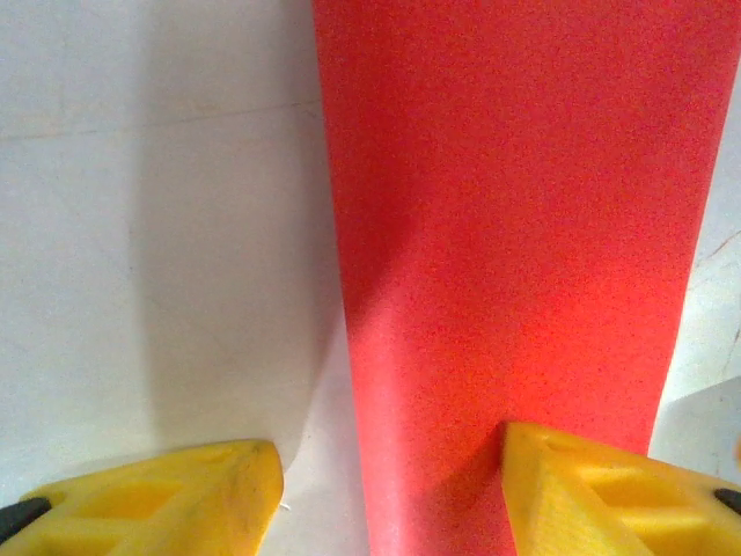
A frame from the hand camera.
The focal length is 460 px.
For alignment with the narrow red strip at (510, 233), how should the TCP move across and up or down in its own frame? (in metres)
right: 0.024, then up: 0.043
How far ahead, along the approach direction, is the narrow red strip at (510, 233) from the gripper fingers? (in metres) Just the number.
0.010
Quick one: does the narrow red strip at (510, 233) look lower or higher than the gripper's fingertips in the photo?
higher
